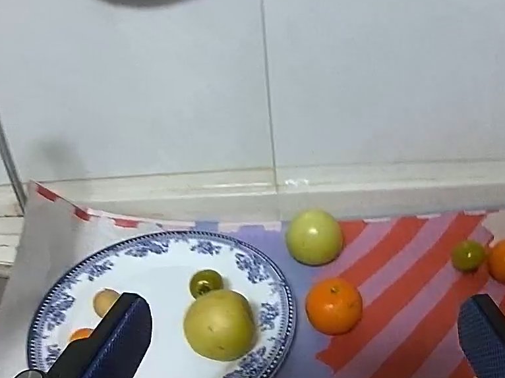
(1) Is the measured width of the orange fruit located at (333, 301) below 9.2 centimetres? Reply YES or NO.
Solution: YES
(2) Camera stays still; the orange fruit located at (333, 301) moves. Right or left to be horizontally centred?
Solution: left
